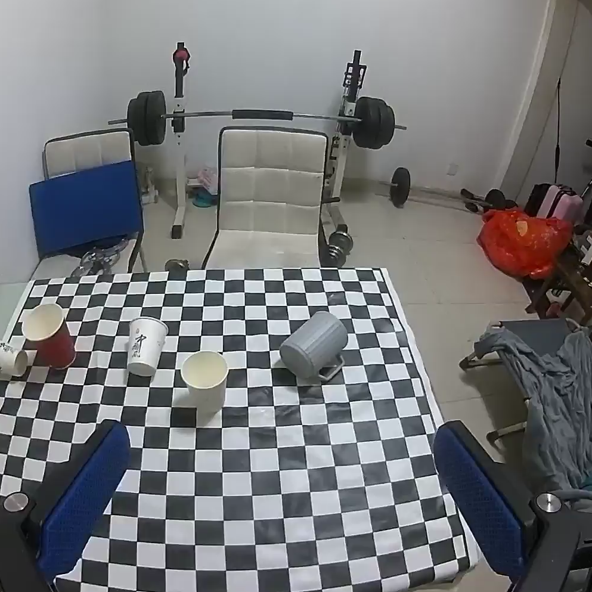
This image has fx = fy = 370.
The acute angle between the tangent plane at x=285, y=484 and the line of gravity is 90°.
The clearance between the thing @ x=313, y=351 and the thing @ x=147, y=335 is 21.1 cm.
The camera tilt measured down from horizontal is 45°.
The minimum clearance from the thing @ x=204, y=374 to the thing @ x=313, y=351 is 10.9 cm.
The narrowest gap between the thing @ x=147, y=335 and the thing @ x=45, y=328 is 11.3 cm.
